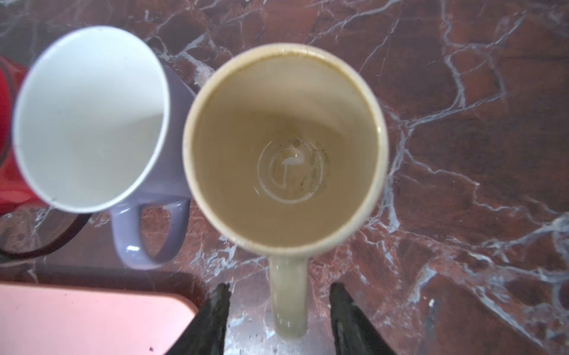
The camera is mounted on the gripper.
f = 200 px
Is the gripper going to be short of the cream ceramic mug at column 284, row 147 even after moving 200 millimetres in the direction it points?

no

need to line up on the cream ceramic mug at column 284, row 147, how much each way
In millimetres, please.

right by 9 millimetres, then up by 34 millimetres

